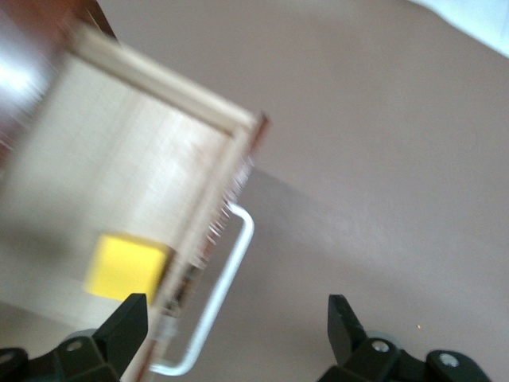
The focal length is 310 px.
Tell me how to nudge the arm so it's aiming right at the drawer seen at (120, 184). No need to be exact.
Left: 12cm, then up: 6cm
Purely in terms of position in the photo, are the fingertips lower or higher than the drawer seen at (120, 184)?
Lower
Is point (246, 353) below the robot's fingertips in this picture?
Yes
